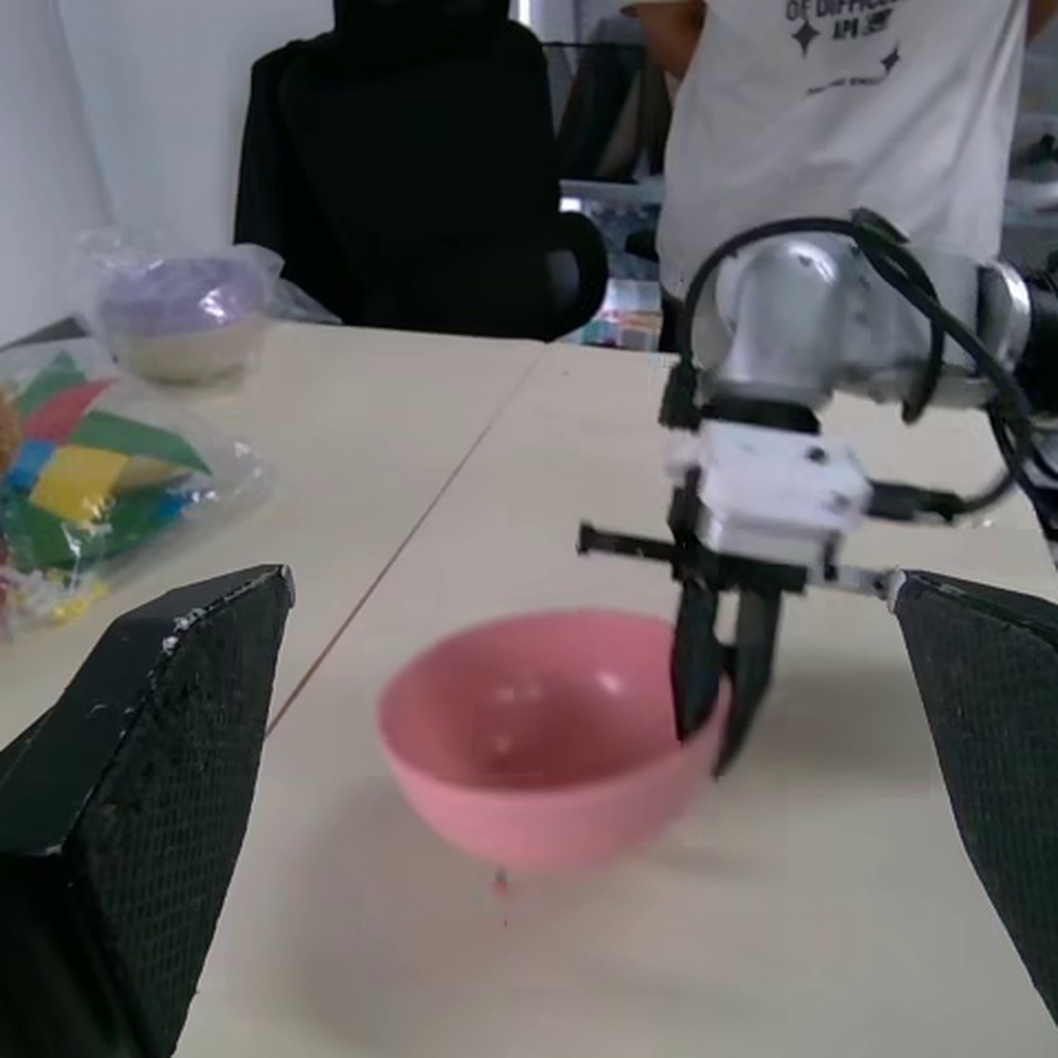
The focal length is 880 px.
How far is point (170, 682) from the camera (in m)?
0.070
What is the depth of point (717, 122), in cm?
92.5
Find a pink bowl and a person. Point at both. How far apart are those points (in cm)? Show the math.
Pink bowl: at (543, 741), depth ~ 33.5 cm
Person: at (840, 111), depth ~ 89.7 cm
Difference in the image plane ~ 61.7 cm
Depth difference = 89.7 - 33.5 = 56.2 cm
Distance = sqrt(difference in the image plane**2 + depth difference**2) = sqrt(61.7**2 + 56.2**2) = 83.5 cm
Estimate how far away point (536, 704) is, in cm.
34.3
